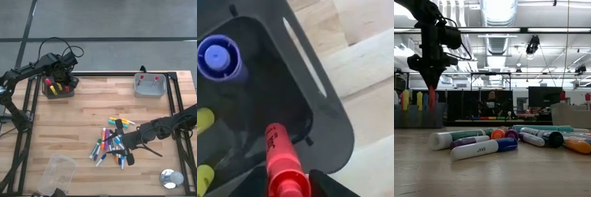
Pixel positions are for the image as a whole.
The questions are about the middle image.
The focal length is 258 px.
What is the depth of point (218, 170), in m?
0.243
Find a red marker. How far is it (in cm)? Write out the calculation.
Position in the image: (283, 171)
Edges: (267, 171), (302, 168)
Span in pixels = √((302 - 267)² + (171 - 168)²) = 35 px
Physical span ≈ 1.5 cm
Depth = focal length × physical span / span in pixels = 258 × 1.5 / 35 = 11.1 cm
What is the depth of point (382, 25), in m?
0.217
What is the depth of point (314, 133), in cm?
23.3
